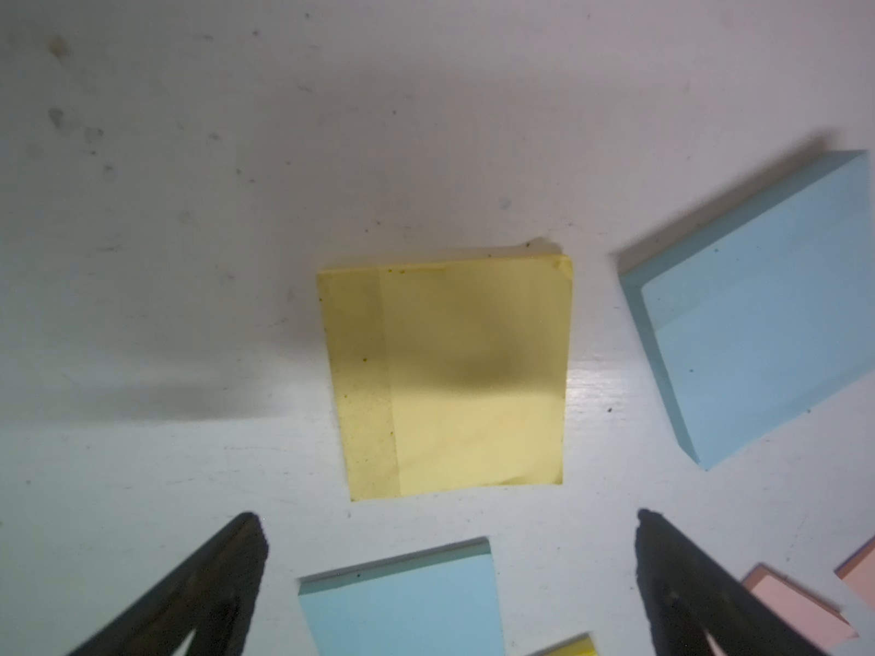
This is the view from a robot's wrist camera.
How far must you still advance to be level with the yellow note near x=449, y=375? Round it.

4 centimeters

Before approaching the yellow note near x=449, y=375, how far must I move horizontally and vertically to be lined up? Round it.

0 centimeters to the left; 2 centimeters up

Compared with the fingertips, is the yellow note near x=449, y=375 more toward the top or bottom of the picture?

top

